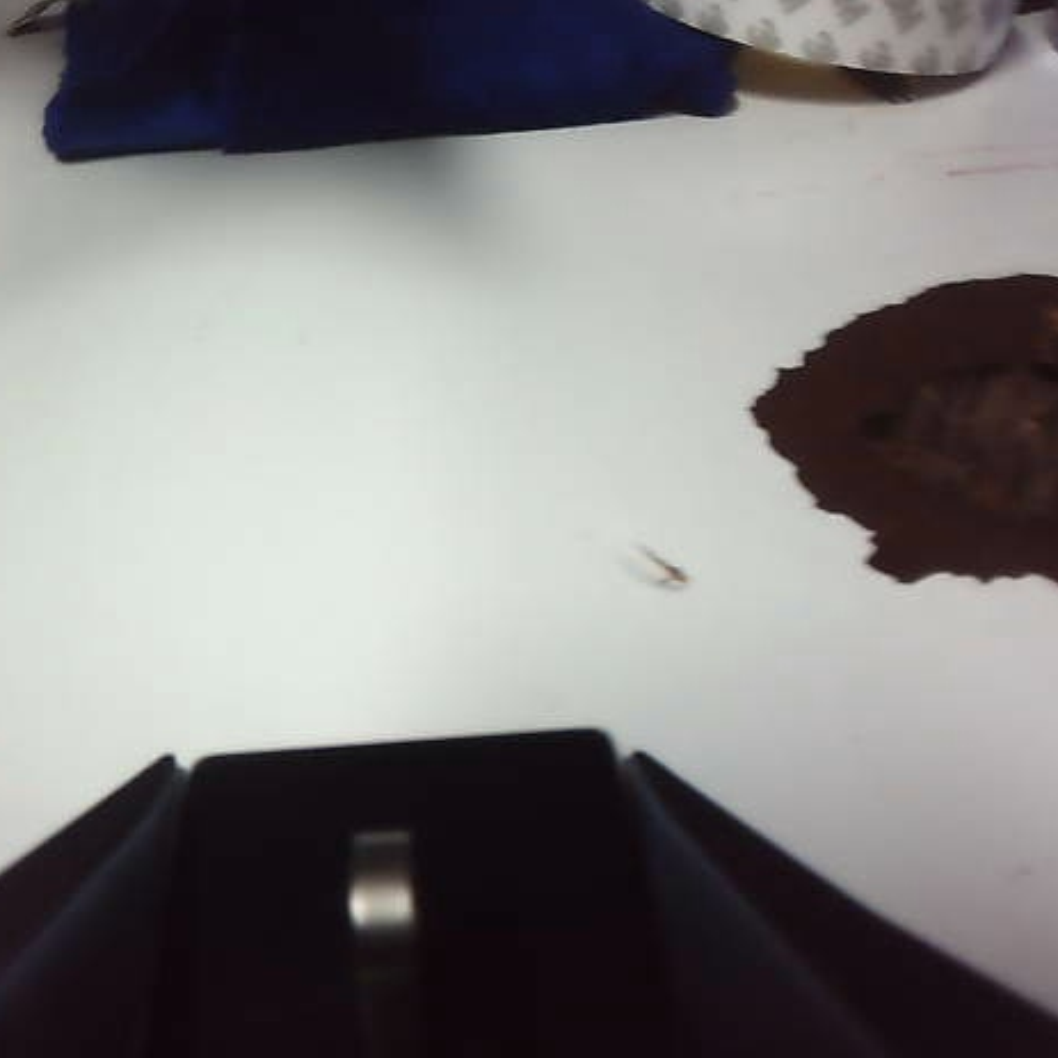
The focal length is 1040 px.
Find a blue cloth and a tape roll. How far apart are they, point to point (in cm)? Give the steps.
Blue cloth: at (213, 53), depth ≈ 33.3 cm
Tape roll: at (883, 17), depth ≈ 29.0 cm
Gap across the image ≈ 19.3 cm
Depth gap = 33.3 - 29.0 = 4.3 cm
Straight-line distance = sqrt(gap across the image^2 + depth gap^2) = sqrt(19.3^2 + 4.3^2) = 19.8 cm
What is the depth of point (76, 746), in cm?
15.9
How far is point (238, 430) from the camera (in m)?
0.213
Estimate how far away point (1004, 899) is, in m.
0.134
